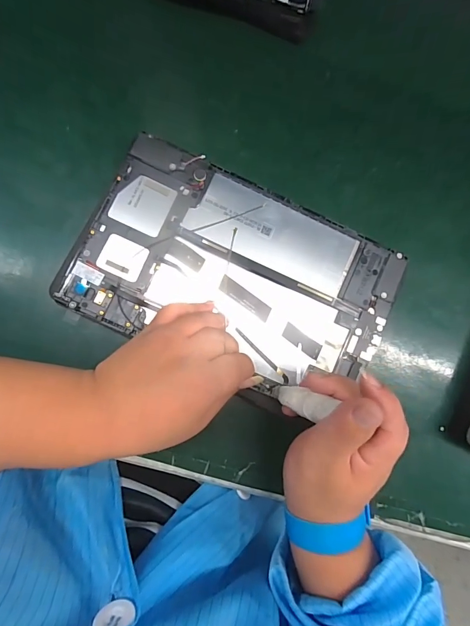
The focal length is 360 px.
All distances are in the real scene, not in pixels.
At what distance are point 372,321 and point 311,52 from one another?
0.864 feet

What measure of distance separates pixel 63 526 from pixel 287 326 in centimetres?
20.2

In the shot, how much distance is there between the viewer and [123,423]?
211mm

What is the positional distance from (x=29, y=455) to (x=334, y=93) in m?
0.38

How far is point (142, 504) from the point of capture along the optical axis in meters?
0.26

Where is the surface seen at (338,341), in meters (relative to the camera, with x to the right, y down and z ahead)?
(0.083, 0.022, 0.284)

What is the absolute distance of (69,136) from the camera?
306 millimetres

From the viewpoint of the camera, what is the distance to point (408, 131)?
0.33 metres

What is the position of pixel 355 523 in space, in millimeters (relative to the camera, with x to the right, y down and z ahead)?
(78, 137, 232)

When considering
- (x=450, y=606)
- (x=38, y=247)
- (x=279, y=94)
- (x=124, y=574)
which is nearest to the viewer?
(x=124, y=574)

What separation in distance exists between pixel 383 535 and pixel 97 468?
214 mm

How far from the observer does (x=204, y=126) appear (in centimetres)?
31.2

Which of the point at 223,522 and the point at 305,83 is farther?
the point at 305,83

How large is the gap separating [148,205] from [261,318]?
4.94 inches

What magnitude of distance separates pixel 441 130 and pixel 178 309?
298mm

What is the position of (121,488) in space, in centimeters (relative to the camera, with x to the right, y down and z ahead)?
(-8.2, 12.8, 25.9)

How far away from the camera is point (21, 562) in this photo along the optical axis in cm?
17.2

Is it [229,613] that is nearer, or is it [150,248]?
[229,613]

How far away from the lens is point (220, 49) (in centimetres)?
33.3

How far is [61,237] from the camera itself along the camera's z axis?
30.0 cm

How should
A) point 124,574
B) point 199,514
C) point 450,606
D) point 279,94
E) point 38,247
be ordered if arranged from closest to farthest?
point 124,574
point 199,514
point 38,247
point 279,94
point 450,606

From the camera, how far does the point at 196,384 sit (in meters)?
0.22

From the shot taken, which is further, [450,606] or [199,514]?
[450,606]
